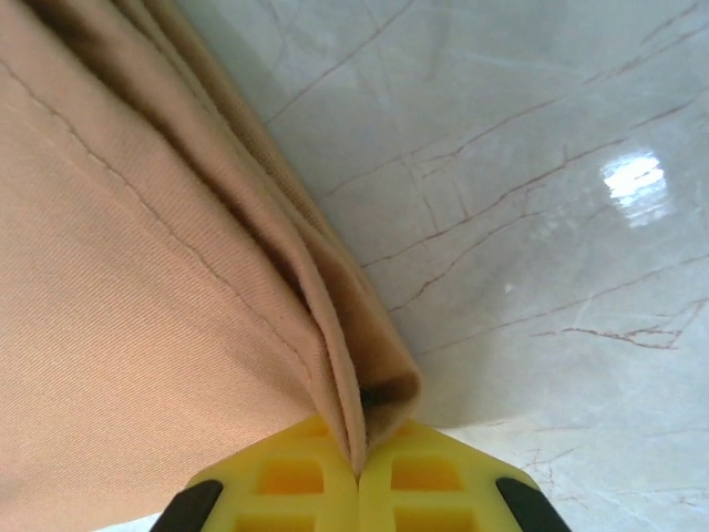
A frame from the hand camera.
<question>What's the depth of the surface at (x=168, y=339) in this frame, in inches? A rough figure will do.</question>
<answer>3 inches</answer>
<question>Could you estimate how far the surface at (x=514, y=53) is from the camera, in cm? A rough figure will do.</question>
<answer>5 centimeters</answer>
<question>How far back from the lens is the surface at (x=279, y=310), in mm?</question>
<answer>70 millimeters</answer>
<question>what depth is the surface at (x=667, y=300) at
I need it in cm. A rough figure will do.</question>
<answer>7 centimeters</answer>
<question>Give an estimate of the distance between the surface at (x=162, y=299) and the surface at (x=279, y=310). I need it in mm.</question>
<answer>22 millimeters</answer>
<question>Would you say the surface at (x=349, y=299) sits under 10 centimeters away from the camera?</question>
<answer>Yes</answer>
